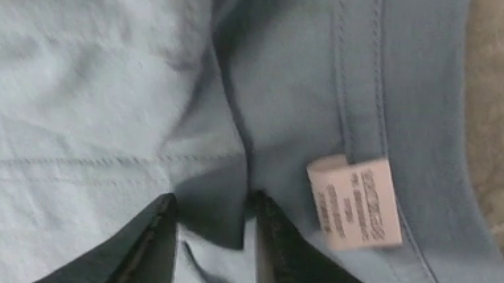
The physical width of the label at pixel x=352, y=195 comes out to 2.0 cm.
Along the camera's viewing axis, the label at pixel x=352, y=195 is 13.8 cm out.
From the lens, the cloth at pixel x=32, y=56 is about 10.9 cm away.
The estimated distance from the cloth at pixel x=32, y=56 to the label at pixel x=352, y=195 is 8.5 cm.
